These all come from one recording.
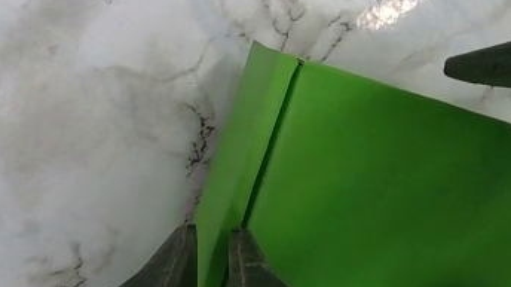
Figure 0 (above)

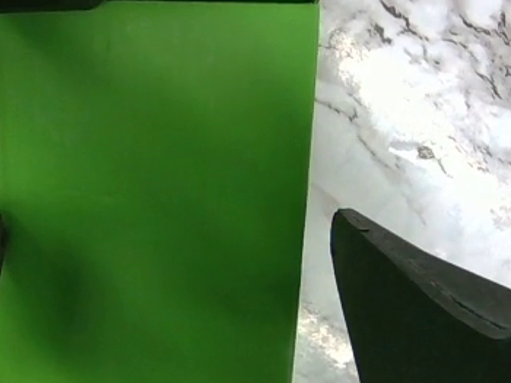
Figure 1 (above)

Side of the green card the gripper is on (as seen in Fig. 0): left
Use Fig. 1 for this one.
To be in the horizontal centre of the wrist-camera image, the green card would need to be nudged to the right.
